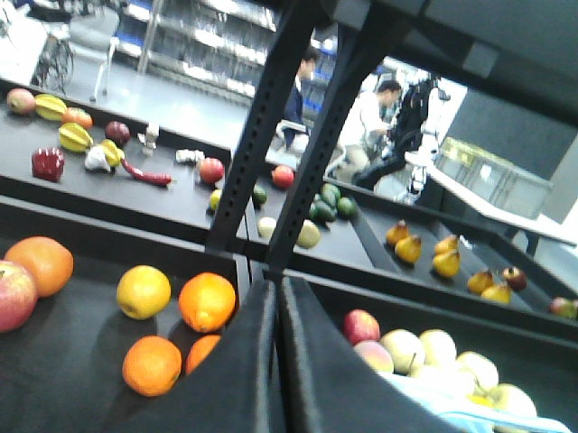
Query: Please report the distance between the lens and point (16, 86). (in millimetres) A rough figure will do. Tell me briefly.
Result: I'd estimate 1449 mm.
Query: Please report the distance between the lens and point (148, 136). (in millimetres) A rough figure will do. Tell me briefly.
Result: I'd estimate 1476 mm.
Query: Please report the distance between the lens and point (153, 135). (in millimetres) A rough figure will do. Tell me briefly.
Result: I'd estimate 1481 mm.
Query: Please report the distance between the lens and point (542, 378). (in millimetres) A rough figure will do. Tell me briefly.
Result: I'd estimate 1024 mm.
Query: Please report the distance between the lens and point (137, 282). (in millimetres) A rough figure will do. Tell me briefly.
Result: I'd estimate 710 mm.
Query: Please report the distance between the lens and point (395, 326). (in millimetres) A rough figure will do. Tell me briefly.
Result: I'd estimate 984 mm.
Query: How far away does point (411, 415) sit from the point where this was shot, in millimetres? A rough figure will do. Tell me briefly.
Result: I'd estimate 64 mm.
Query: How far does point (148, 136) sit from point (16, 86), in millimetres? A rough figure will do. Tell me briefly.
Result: My estimate is 443 mm.
